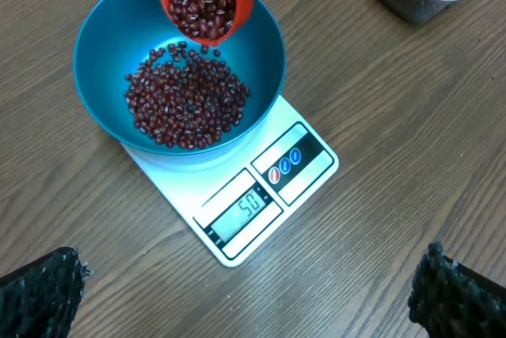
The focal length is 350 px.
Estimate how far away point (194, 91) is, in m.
0.329
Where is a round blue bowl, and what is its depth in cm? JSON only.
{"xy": [127, 28], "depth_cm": 31.8}
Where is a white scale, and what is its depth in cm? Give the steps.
Pixel: (237, 186)
Edges: (176, 210), (292, 108)
Apparent size = √((292 - 176)² + (210 - 108)²) = 154 px
True size ≈ 15.1 cm
Distance from the camera = focal length × true size / apparent size = 350 × 15.1 / 154 = 34.3 cm
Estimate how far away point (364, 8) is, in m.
0.435
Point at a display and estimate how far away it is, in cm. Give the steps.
Pixel: (249, 206)
Edges: (218, 234), (259, 195)
Apparent size = √((259 - 218)² + (234 - 195)²) = 57 px
True size ≈ 5.1 cm
Distance from the camera = focal length × true size / apparent size = 350 × 5.1 / 57 = 31.3 cm
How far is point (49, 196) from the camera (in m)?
0.333
